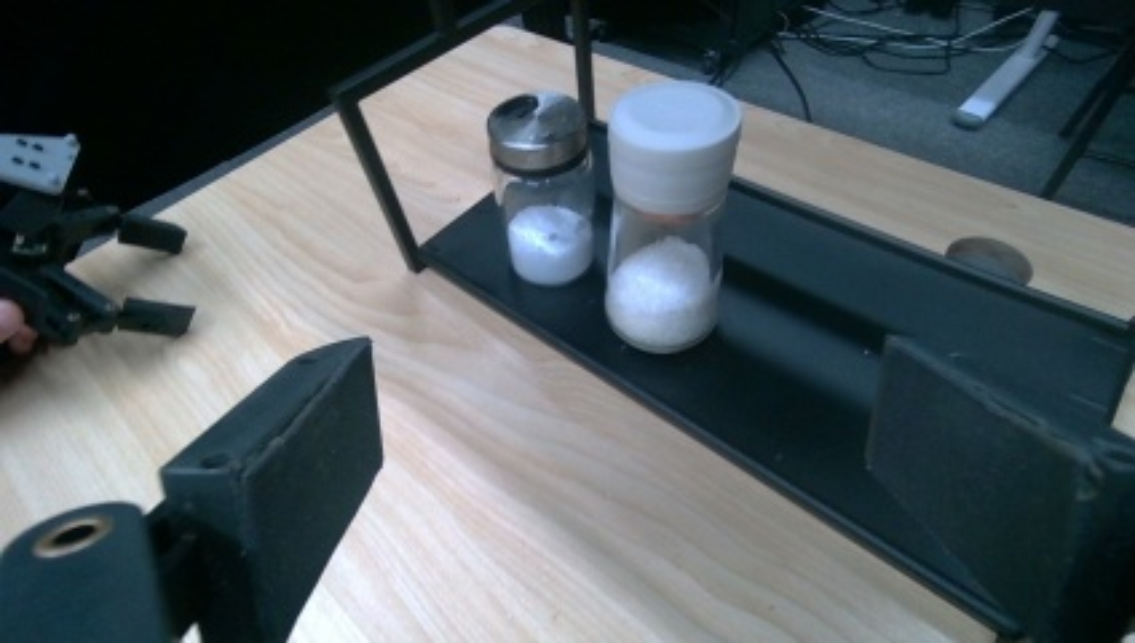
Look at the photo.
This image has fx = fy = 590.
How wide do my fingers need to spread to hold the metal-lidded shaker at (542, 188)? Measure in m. Probably around 0.056 m.
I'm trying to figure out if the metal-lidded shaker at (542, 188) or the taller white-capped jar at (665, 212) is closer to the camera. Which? Closer: the taller white-capped jar
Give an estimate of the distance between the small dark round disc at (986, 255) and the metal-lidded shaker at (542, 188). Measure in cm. Best guess: 29.6 cm.
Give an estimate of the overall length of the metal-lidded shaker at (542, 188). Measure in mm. I make the metal-lidded shaker at (542, 188) about 111 mm.
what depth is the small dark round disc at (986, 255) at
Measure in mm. That's 378 mm.
